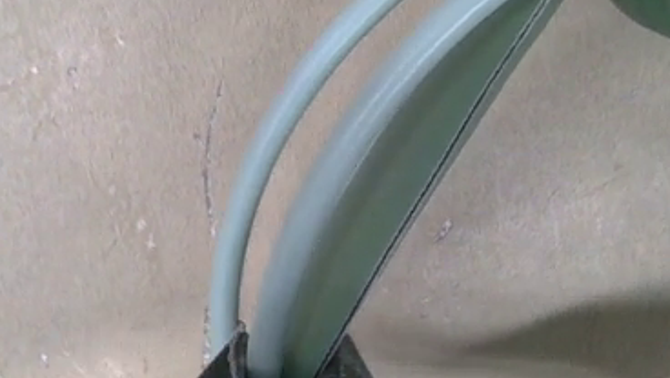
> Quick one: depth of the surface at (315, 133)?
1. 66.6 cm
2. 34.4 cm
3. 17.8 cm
3.
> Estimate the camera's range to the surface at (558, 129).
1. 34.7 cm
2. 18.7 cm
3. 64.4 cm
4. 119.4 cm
2.
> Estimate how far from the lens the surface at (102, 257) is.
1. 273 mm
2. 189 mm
2.
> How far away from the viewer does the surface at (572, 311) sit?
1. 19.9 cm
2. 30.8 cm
1.
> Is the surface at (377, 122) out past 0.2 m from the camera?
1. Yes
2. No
2.
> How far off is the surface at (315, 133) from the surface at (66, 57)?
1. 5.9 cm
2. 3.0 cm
1.
